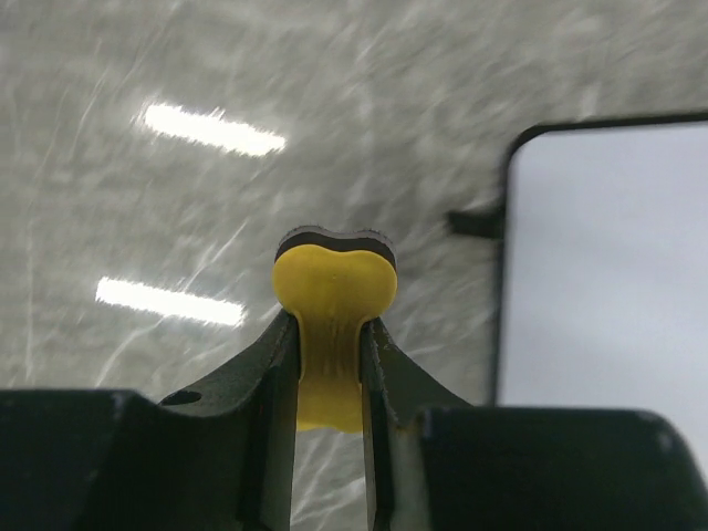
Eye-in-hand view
**How far from the camera would you say point [311, 41] is (m)? Format: JSON**
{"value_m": 0.215}

**How far from the camera would you say point [625, 251] is (m)? Format: JSON**
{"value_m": 0.190}

**How far from the camera would you say point [496, 68] is (m)? Format: JSON**
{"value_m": 0.229}

**How far from the camera would you say point [620, 30] is (m)? Format: JSON**
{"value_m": 0.233}

**How far from the camera would you say point [224, 180] is (m)? Format: JSON**
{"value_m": 0.225}

**How far from the camera would you say point [487, 356] is (m)? Format: JSON**
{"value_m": 0.269}

**How far from the camera would you say point [247, 388] is (m)? Format: JSON**
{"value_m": 0.080}

